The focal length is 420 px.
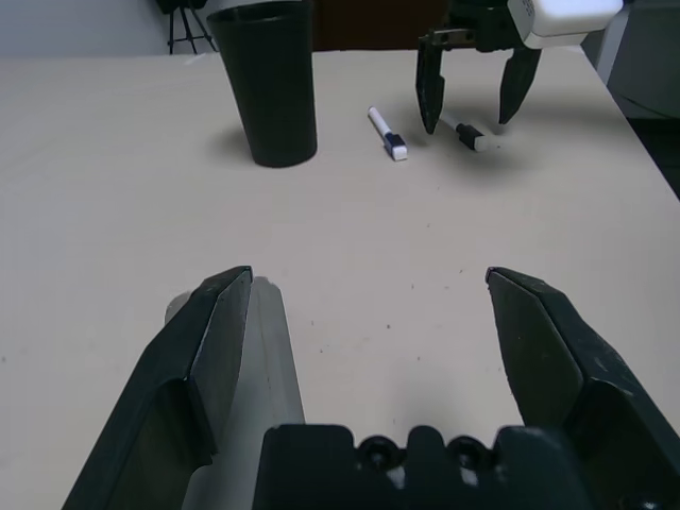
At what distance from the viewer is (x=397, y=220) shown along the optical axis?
28.6 cm

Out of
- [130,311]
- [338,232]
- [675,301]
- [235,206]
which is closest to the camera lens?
[675,301]

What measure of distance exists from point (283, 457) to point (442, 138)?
0.36 meters

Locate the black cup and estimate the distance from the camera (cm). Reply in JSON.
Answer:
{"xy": [271, 85], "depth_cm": 31.2}

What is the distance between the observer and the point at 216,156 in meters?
0.39

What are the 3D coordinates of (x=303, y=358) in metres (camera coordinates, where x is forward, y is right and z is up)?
(0.204, -0.019, -0.051)

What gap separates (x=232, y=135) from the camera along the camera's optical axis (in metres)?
0.43

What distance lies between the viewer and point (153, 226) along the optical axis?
30.8cm

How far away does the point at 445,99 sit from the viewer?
1.480ft

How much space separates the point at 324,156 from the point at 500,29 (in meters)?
0.17

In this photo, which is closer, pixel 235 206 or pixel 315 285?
pixel 315 285

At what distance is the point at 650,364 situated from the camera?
0.596ft

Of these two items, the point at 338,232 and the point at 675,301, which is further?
the point at 338,232

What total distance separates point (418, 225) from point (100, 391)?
0.673ft

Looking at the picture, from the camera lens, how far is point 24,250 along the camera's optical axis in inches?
11.76

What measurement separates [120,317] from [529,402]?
0.731ft

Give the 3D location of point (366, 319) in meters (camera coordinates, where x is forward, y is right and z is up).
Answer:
(0.219, 0.013, -0.034)

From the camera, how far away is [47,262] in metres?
0.28
